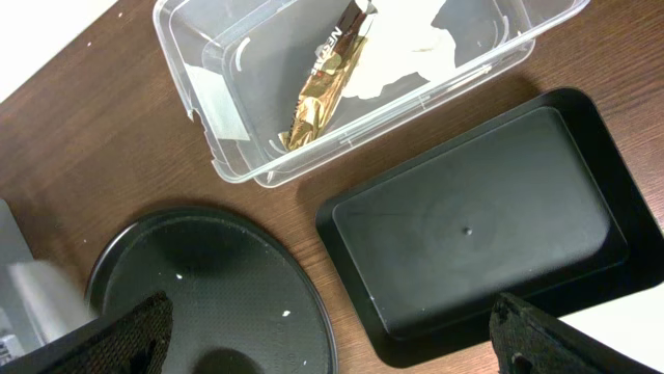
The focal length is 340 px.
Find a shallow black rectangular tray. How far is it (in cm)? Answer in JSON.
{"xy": [510, 213], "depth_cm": 33.4}
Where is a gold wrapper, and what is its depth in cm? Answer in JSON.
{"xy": [339, 52], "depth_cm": 30.1}
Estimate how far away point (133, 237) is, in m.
0.44
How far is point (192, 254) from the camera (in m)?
0.43
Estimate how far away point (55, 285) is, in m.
0.49
